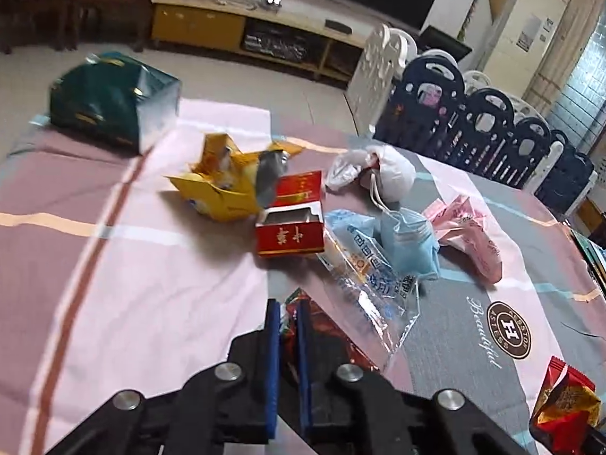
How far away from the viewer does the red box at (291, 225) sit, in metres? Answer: approx. 0.267 m
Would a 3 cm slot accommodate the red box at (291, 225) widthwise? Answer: nope
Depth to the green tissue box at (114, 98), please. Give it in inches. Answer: approx. 11.9 in
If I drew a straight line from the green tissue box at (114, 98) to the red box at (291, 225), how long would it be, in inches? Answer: approx. 9.5 in
